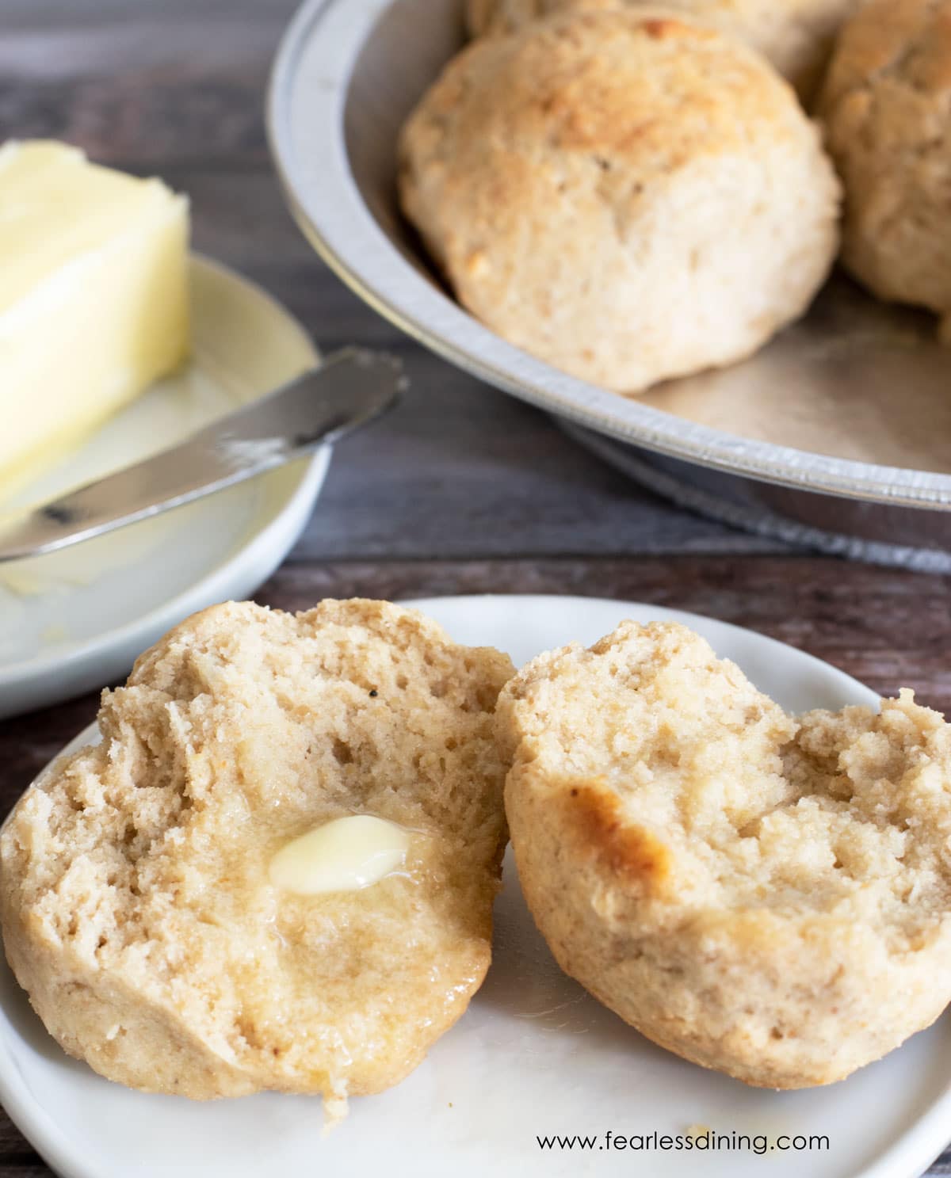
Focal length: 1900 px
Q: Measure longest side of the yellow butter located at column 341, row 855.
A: 1.7 centimetres.
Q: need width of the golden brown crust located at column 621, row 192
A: 7.2 centimetres.
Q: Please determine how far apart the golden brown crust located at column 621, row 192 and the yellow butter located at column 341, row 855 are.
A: 12.8 centimetres.
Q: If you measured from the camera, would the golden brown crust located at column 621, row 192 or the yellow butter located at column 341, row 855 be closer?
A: The yellow butter.
